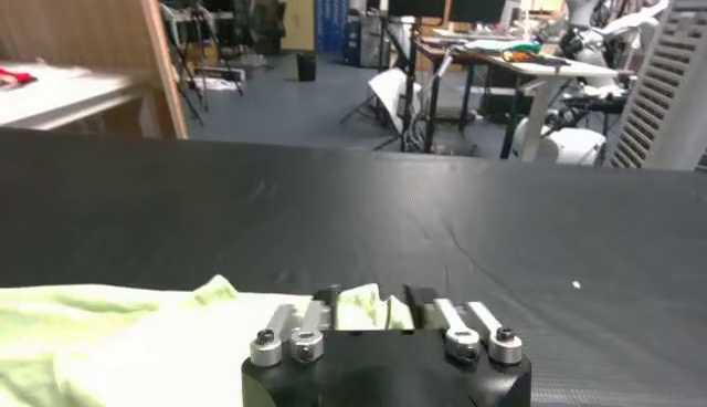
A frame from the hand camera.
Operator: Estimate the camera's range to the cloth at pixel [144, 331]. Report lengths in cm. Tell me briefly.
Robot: The depth of the cloth at pixel [144, 331] is 23.4 cm.
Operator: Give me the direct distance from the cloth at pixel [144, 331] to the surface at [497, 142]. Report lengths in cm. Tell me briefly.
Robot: Going straight from the cloth at pixel [144, 331] to the surface at [497, 142] covers 314.8 cm.
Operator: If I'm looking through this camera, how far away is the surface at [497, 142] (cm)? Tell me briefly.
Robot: The range from the camera to the surface at [497, 142] is 302.0 cm.
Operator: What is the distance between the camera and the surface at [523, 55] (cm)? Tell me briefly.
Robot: The surface at [523, 55] appears at a camera distance of 146.4 cm.
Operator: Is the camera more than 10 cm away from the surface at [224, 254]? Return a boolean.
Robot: true
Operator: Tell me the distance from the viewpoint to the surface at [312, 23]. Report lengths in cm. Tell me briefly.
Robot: The surface at [312, 23] lies at roughly 683.3 cm from the camera.
